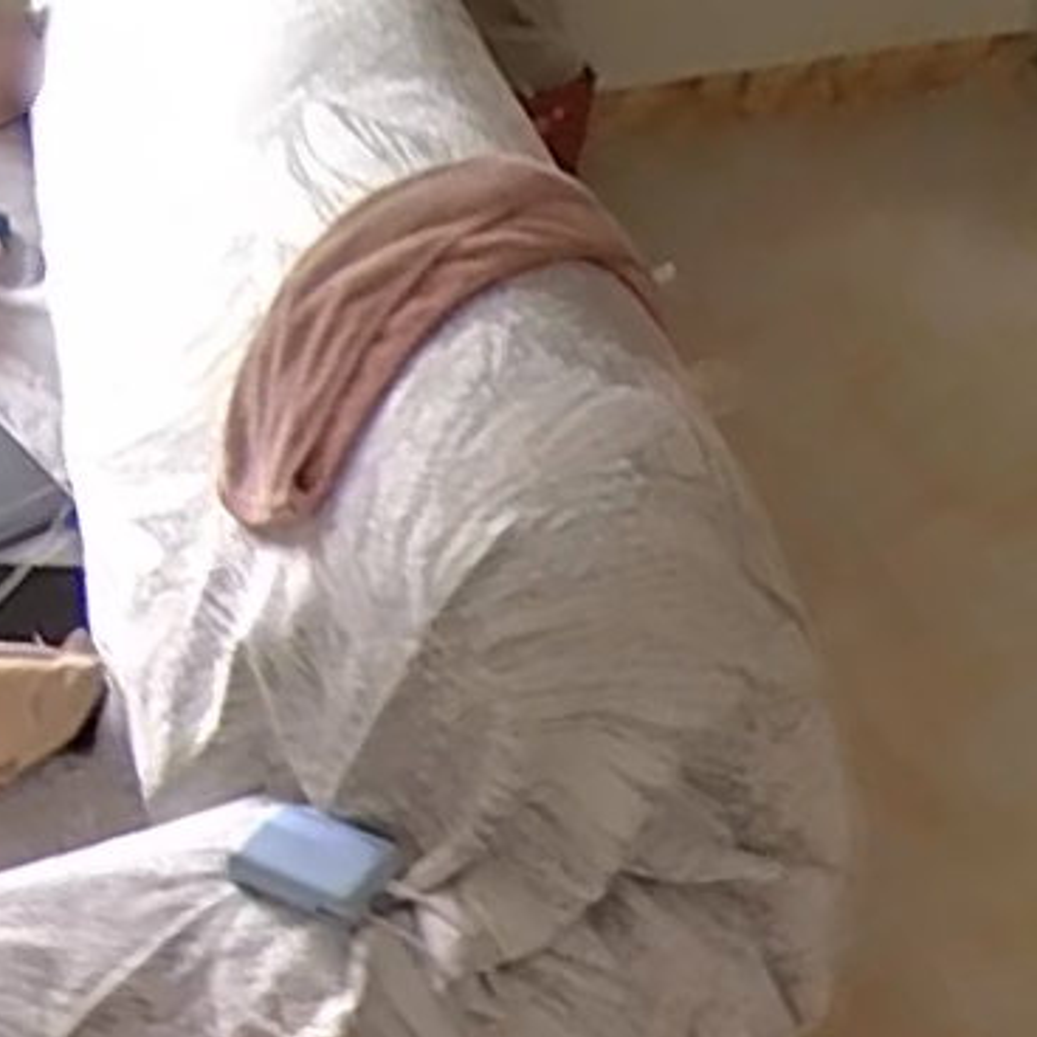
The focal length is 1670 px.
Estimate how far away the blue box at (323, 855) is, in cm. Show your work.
Endpoints: (246, 836), (384, 892)
Physical size ≈ 10.6 cm
Size in pixels = √((384 - 246)² + (892 - 836)²) = 149 px
Depth = focal length × physical size / size in pixels = 1670 × 10.6 / 149 = 118.8 cm
